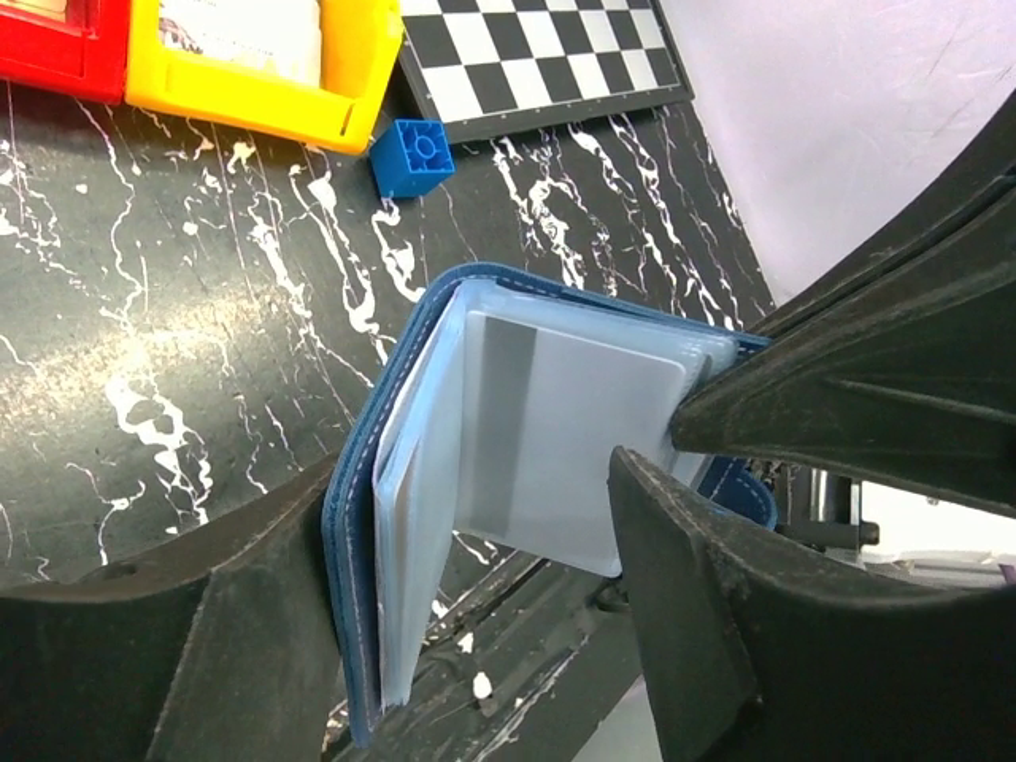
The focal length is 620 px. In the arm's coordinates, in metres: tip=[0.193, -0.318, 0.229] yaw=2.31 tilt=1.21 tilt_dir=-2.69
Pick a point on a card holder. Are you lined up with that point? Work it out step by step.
Card holder: at (526, 429)
Where the gripper would land if lowered straight down: (456, 466)
Offset right in the picture ≈ 0.012 m
Offset up in the picture ≈ 0.009 m
Picture right, in the arm's axes = (cos(yaw), sin(yaw)) = (cos(2.31), sin(2.31)) = (-0.674, 0.739)
Picture up, in the arm's axes = (-sin(yaw), cos(yaw)) = (-0.739, -0.674)
Move = offset right * picture right + offset up * picture up = 0.012 * (-0.674, 0.739) + 0.009 * (-0.739, -0.674) = (-0.015, 0.003) m
Goal = tip + move = (0.193, -0.318) + (-0.015, 0.003) = (0.178, -0.315) m
Distance to move = sqrt((-0.015)^2 + 0.003^2) = 0.015 m
Lined up (within 0.02 m)? 0.015 < 0.02, so yes
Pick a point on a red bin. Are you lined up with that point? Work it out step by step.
Red bin: at (48, 59)
Where the gripper would land if lowered straight down: (456, 466)
Offset right in the picture ≈ -0.107 m
Offset up in the picture ≈ 0.178 m
Picture right, in the arm's axes = (cos(yaw), sin(yaw)) = (cos(2.31), sin(2.31)) = (-0.674, 0.739)
Picture up, in the arm's axes = (-sin(yaw), cos(yaw)) = (-0.739, -0.674)
Move = offset right * picture right + offset up * picture up = -0.107 * (-0.674, 0.739) + 0.178 * (-0.739, -0.674) = (-0.059, -0.199) m
Goal = tip + move = (0.193, -0.318) + (-0.059, -0.199) = (0.134, -0.517) m
Distance to move = sqrt((-0.059)^2 + (-0.199)^2) = 0.208 m
Lined up (within 0.02 m)? 0.208 >= 0.02, so no
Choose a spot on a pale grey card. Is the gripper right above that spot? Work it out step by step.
Pale grey card: at (572, 421)
Where the gripper would land if lowered straight down: (456, 466)
Offset right in the picture ≈ 0.018 m
Offset up in the picture ≈ 0.011 m
Picture right, in the arm's axes = (cos(yaw), sin(yaw)) = (cos(2.31), sin(2.31)) = (-0.674, 0.739)
Picture up, in the arm's axes = (-sin(yaw), cos(yaw)) = (-0.739, -0.674)
Move = offset right * picture right + offset up * picture up = 0.018 * (-0.674, 0.739) + 0.011 * (-0.739, -0.674) = (-0.020, 0.006) m
Goal = tip + move = (0.193, -0.318) + (-0.020, 0.006) = (0.173, -0.312) m
Distance to move = sqrt((-0.020)^2 + 0.006^2) = 0.021 m
Lined up (within 0.02 m)? 0.021 >= 0.02, so no
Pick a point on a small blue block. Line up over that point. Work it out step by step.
Small blue block: at (413, 156)
Where the gripper would land if lowered straight down: (456, 466)
Offset right in the picture ≈ 0.066 m, after correcting for the viewing angle (in raw pixels, the point is left of the landing spot)
Offset up in the picture ≈ 0.198 m
Picture right, in the arm's axes = (cos(yaw), sin(yaw)) = (cos(2.31), sin(2.31)) = (-0.674, 0.739)
Picture up, in the arm's axes = (-sin(yaw), cos(yaw)) = (-0.739, -0.674)
Move = offset right * picture right + offset up * picture up = 0.066 * (-0.674, 0.739) + 0.198 * (-0.739, -0.674) = (-0.191, -0.085) m
Goal = tip + move = (0.193, -0.318) + (-0.191, -0.085) = (0.002, -0.403) m
Distance to move = sqrt((-0.191)^2 + (-0.085)^2) = 0.209 m
Lined up already (within 0.02 m)? 0.209 >= 0.02, so no
